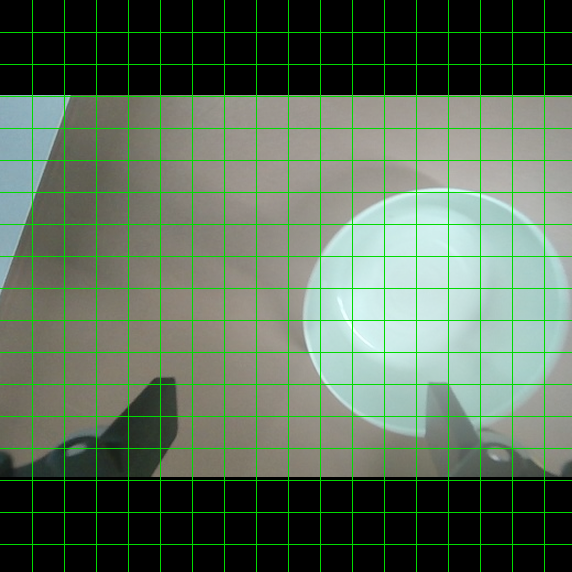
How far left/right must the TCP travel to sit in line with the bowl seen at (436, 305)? 0.067 m to the right.
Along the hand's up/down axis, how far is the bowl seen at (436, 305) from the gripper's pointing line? 0.024 m up.
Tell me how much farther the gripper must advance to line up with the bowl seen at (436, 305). 0.064 m.
